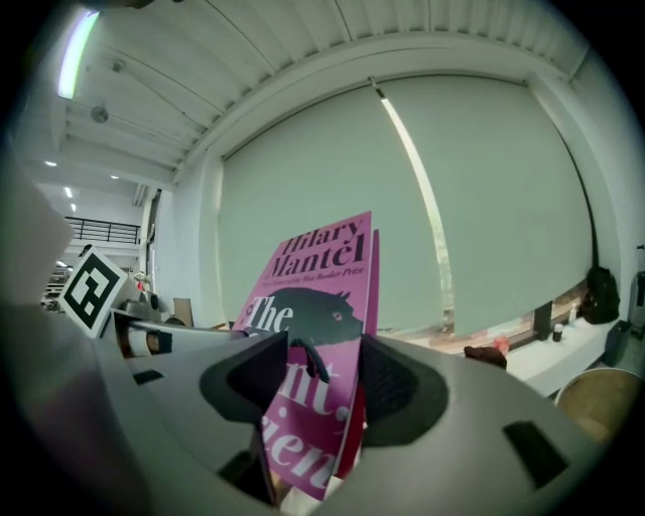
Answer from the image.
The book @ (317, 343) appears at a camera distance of 10 cm.
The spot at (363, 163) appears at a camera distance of 83 cm.
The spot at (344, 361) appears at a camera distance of 8 cm.
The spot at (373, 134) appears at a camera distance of 80 cm.
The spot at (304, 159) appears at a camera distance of 99 cm.
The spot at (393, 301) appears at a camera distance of 74 cm.
